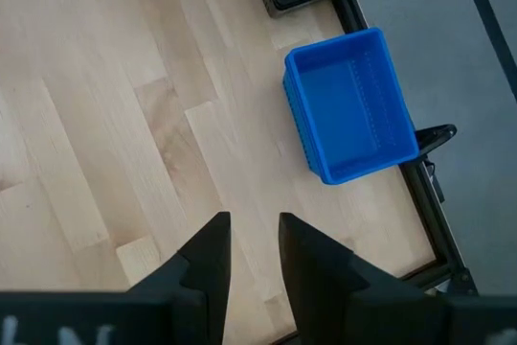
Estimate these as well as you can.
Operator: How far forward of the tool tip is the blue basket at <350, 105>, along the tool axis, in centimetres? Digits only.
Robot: 30.6
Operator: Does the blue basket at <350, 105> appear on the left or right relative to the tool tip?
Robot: right
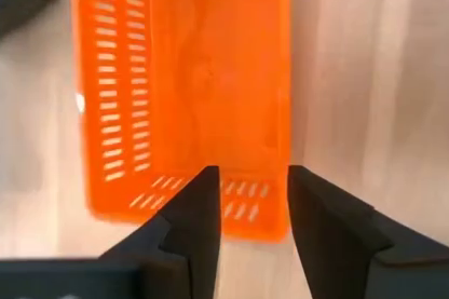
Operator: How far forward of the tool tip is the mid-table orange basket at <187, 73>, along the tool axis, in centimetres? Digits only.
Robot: 12.1
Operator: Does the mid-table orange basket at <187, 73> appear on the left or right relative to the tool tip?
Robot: left
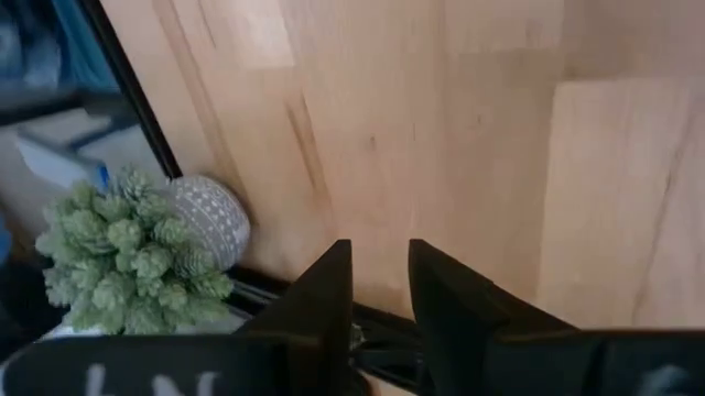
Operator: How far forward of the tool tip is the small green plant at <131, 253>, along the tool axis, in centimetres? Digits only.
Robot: 12.1
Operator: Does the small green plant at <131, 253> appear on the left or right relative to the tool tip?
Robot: left
